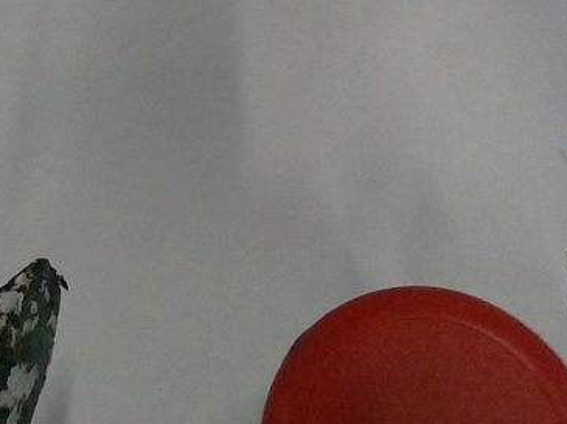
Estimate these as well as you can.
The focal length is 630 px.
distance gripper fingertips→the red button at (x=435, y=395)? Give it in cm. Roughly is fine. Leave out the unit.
4
